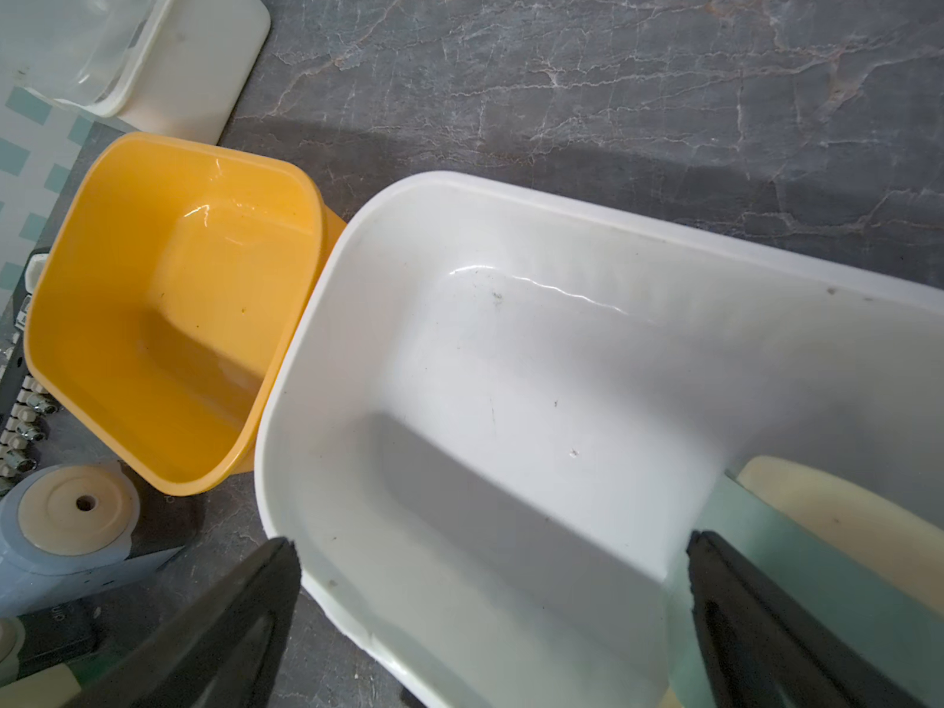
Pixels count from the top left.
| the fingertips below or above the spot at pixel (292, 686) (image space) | above |
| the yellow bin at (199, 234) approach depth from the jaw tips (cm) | 27 |
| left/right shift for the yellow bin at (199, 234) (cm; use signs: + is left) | 24 |
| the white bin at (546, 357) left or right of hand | right |
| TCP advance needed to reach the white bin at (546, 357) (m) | 0.12 |
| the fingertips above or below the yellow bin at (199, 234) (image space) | below |
